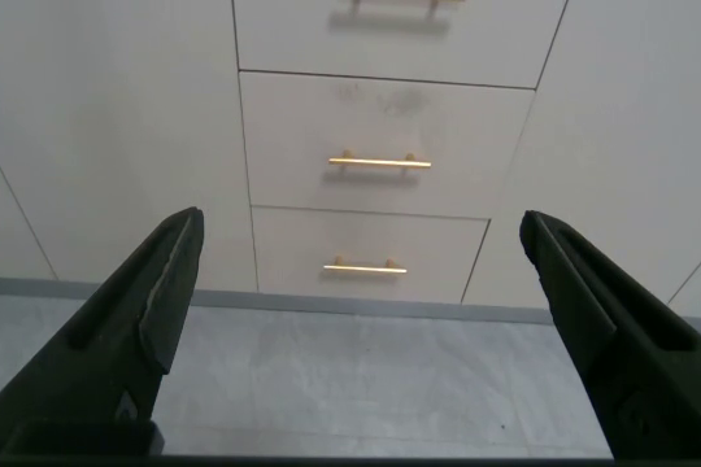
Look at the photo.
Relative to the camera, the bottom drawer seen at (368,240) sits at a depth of 76 cm.
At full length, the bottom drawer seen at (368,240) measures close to 41 cm.
